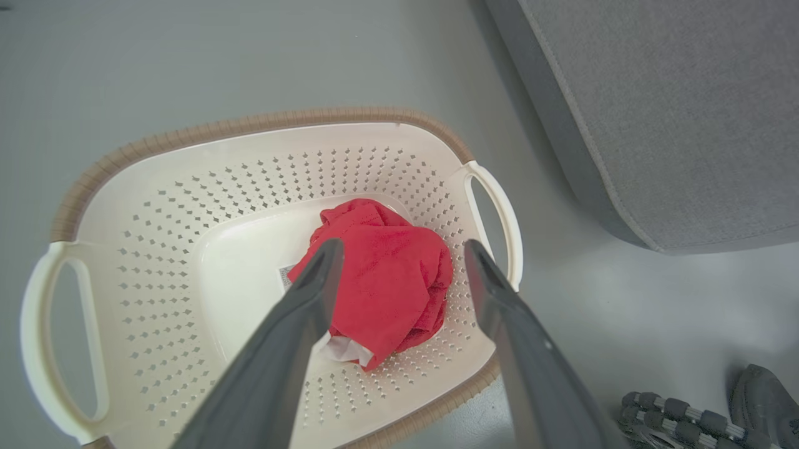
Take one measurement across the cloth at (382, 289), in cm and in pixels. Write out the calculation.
Actual span: about 17.6 cm
Endpoints: (337, 206), (413, 347)
Apparent span = sqrt((413 - 337)^2 + (347 - 206)^2) = 160 px
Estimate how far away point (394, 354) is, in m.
0.301
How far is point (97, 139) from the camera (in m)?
0.327
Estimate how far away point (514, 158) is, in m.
0.444
